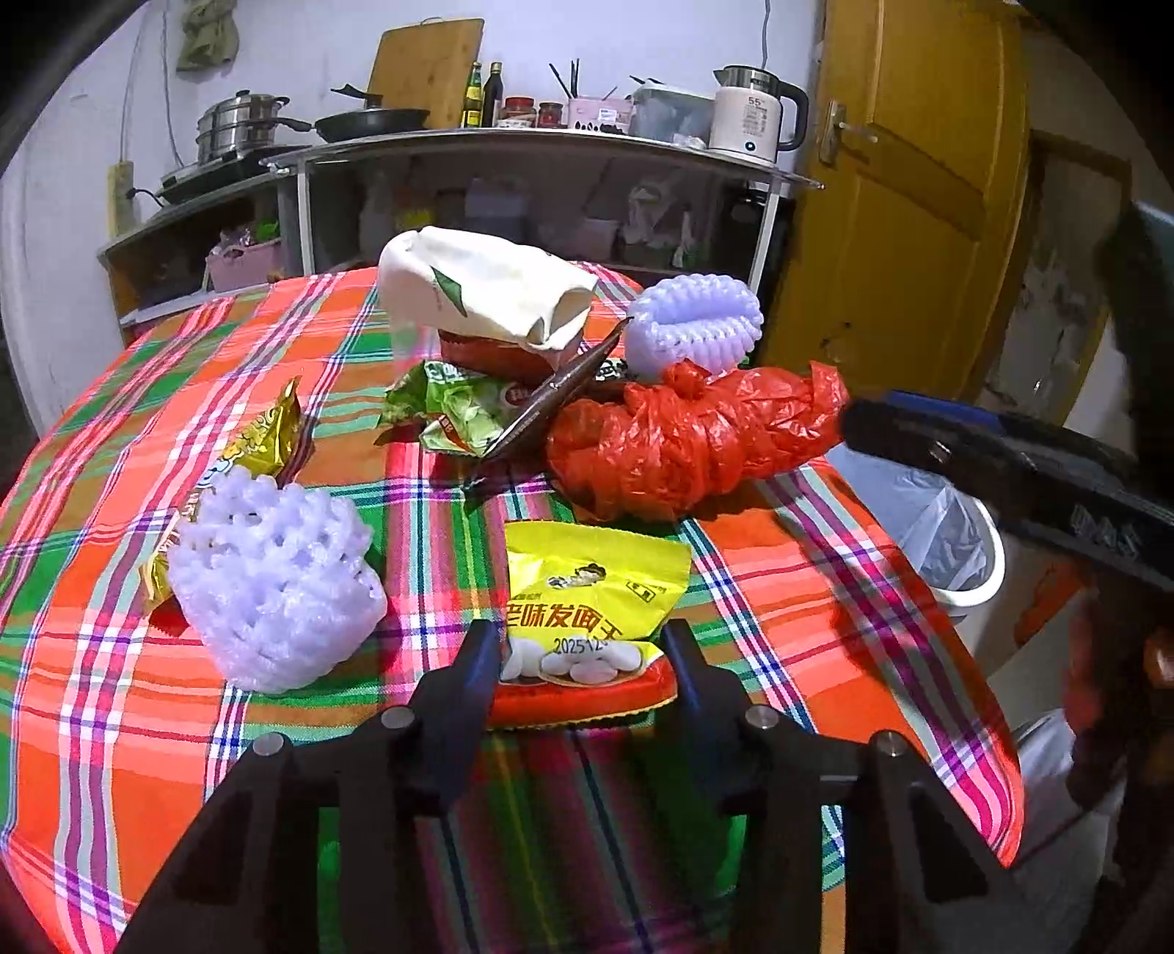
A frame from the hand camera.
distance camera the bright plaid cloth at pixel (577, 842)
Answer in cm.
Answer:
8.5 centimetres
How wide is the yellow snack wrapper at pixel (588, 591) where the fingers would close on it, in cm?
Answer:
4.0 centimetres
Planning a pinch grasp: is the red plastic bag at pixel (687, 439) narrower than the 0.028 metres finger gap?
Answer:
nope
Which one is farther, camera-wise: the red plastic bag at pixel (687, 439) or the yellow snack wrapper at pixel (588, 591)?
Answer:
the red plastic bag
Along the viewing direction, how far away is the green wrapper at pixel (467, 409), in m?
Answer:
0.170 metres
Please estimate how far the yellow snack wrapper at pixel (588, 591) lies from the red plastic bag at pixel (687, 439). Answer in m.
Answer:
0.064 metres
